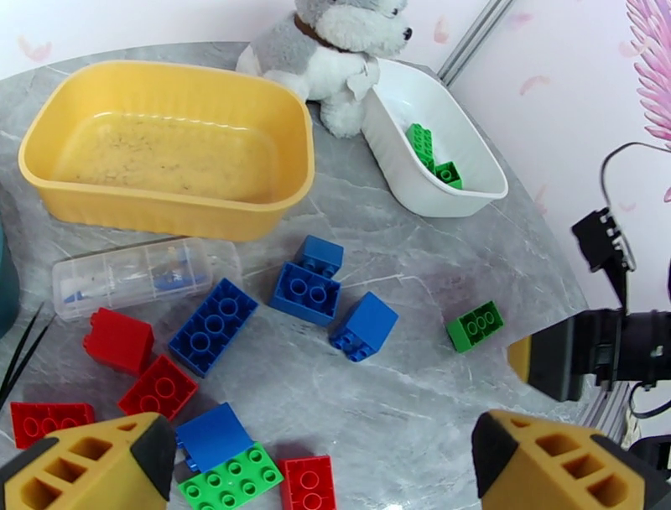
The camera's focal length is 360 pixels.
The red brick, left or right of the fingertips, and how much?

Left 1.4 centimetres.

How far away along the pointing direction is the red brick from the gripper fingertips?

Around 5.3 centimetres.

